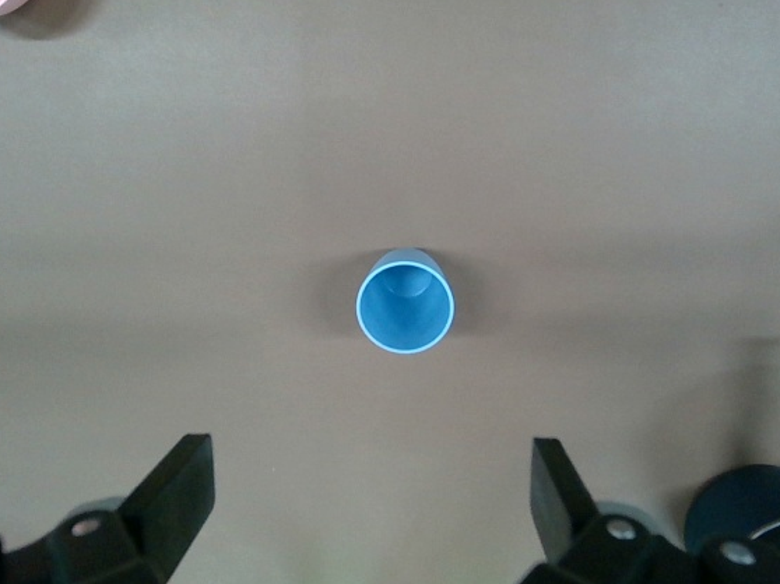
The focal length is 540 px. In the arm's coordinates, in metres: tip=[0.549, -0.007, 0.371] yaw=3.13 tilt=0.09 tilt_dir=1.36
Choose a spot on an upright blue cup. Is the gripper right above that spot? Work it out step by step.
Upright blue cup: at (406, 301)
Spot straight below the gripper: (402, 257)
Error right in the image ≈ 0.001 m
Error up in the image ≈ -0.061 m
Image right, in the arm's axes = (cos(yaw), sin(yaw)) = (cos(3.13), sin(3.13)) = (-1.000, 0.012)
Image up, in the arm's axes = (-sin(yaw), cos(yaw)) = (-0.012, -1.000)
Move = error right * image right + error up * image up = 0.001 * (-1.000, 0.012) + (-0.061) * (-0.012, -1.000) = (0.000, 0.061) m
Goal = tip + move = (0.549, -0.007) + (0.000, 0.061) = (0.549, 0.054) m
Length of the move = sqrt(0.000^2 + 0.061^2) = 0.061 m
Lined up (within 0.02 m)? 0.061 >= 0.02, so no
